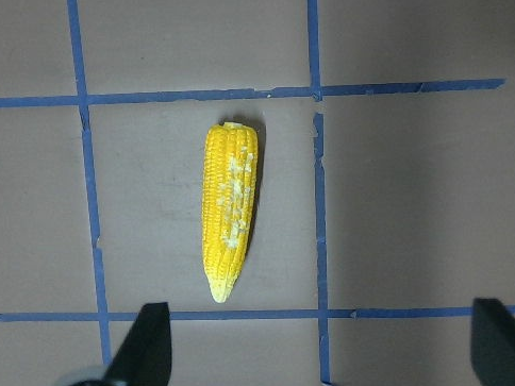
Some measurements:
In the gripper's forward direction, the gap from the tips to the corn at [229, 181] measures 0.298 m.
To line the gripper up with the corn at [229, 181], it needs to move 0.060 m left.
